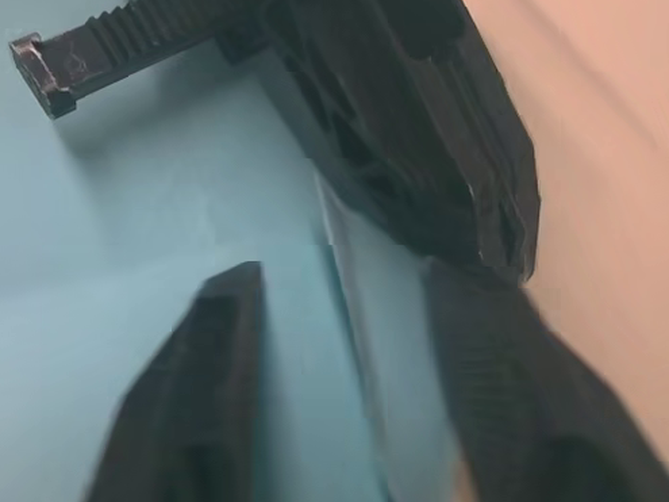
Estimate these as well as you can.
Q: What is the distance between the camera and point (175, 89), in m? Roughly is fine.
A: 0.12m.
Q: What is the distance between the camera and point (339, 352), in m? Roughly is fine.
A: 0.09m.
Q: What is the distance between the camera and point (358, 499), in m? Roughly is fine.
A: 0.09m.
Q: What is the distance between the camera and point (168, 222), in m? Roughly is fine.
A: 0.11m.
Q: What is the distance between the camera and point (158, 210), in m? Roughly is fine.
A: 0.11m.
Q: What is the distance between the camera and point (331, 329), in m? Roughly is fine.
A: 0.10m.
